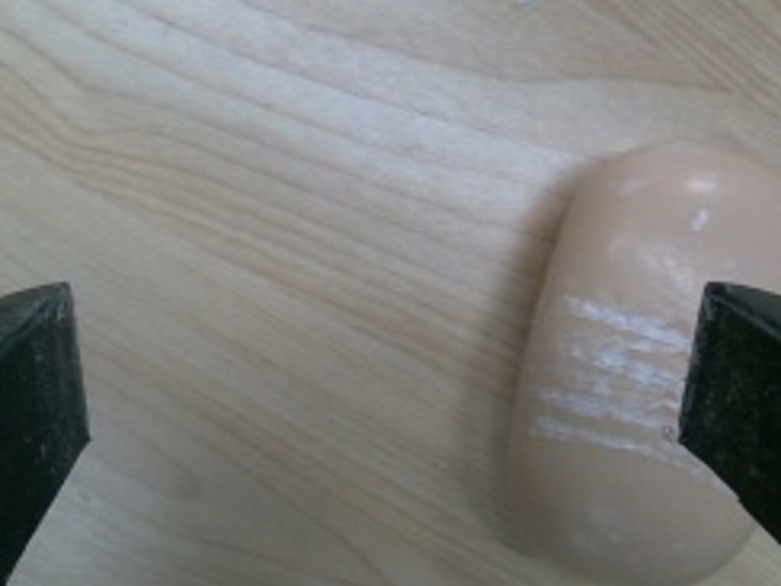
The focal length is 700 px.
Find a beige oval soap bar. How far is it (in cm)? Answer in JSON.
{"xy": [686, 219], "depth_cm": 13.2}
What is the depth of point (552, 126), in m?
0.15
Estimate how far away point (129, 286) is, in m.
0.15
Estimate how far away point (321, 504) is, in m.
0.15
